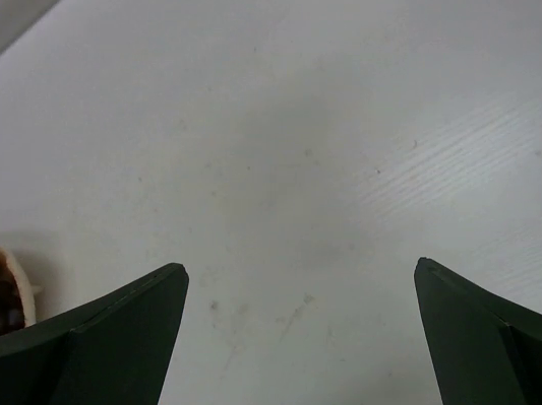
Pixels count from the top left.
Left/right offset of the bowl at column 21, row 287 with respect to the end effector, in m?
Something like 0.31 metres left.
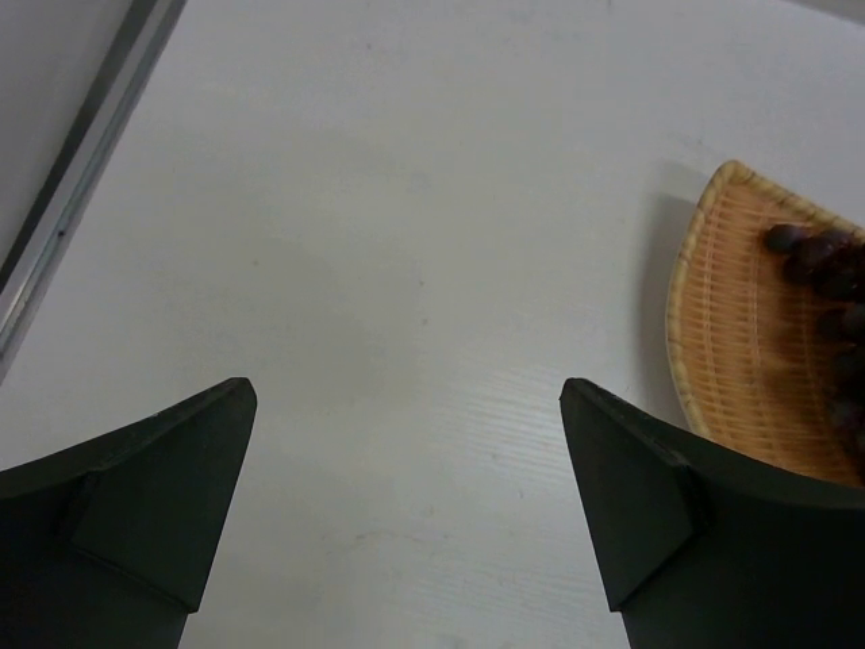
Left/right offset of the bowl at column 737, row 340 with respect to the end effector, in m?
Something like 0.20 metres right.
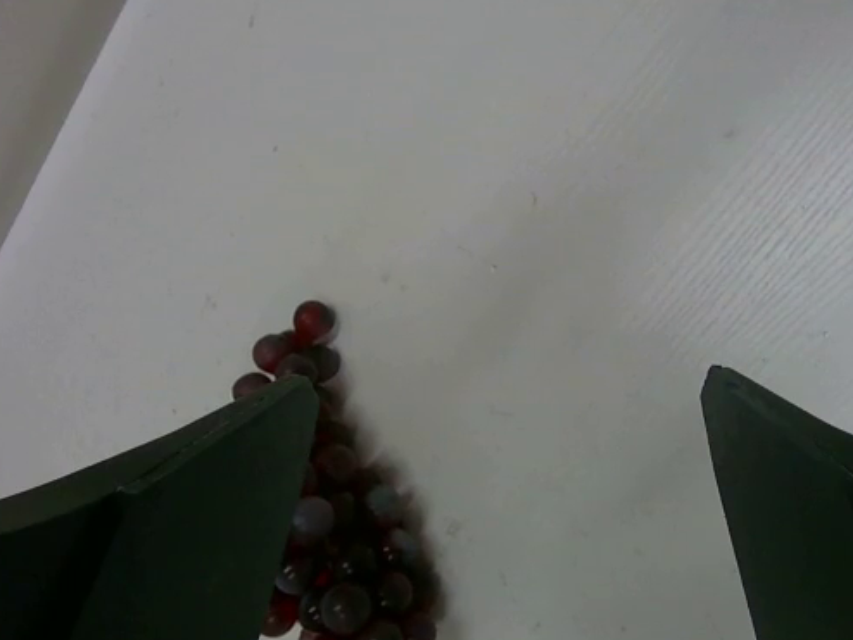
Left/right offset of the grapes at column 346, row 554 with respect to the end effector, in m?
Something like 0.08 metres left.
